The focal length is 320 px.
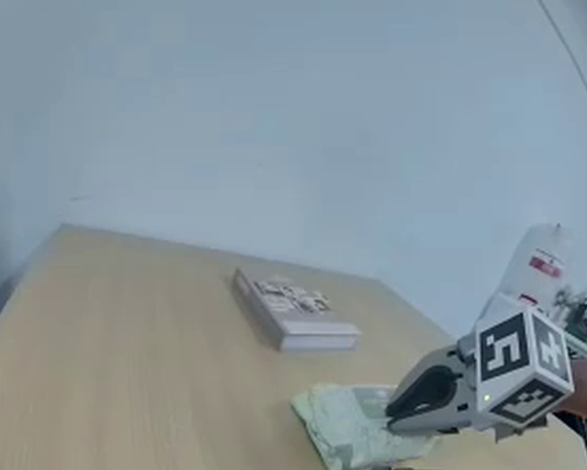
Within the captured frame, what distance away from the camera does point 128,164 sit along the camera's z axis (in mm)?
793

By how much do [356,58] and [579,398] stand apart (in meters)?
0.98

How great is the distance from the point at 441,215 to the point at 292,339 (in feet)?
3.10

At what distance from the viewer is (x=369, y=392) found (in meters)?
0.35

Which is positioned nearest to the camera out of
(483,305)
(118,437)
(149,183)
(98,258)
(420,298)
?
(118,437)

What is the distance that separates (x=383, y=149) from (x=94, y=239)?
0.84 metres

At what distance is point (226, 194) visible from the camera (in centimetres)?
89.9

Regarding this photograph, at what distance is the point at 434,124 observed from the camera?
3.505ft

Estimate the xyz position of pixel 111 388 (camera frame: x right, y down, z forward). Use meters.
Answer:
(-0.216, 0.160, 0.336)

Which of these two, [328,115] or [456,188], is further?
[456,188]

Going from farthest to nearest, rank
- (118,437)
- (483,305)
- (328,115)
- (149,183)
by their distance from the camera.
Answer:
1. (483,305)
2. (328,115)
3. (149,183)
4. (118,437)

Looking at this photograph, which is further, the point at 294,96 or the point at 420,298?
the point at 420,298

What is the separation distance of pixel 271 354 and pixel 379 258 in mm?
751

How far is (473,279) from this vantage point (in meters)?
1.43

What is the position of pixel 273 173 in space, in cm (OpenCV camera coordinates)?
(-5.7, -17.0, 92.8)

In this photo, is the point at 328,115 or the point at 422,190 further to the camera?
the point at 422,190

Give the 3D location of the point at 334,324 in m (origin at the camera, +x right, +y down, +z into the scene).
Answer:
(0.074, 0.168, 0.590)

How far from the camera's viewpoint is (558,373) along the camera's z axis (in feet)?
0.59

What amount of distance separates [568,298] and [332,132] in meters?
2.54

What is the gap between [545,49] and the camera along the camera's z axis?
1141mm

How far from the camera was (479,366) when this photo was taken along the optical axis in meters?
0.23

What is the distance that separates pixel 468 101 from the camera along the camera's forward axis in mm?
1086

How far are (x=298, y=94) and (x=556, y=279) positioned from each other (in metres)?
1.59
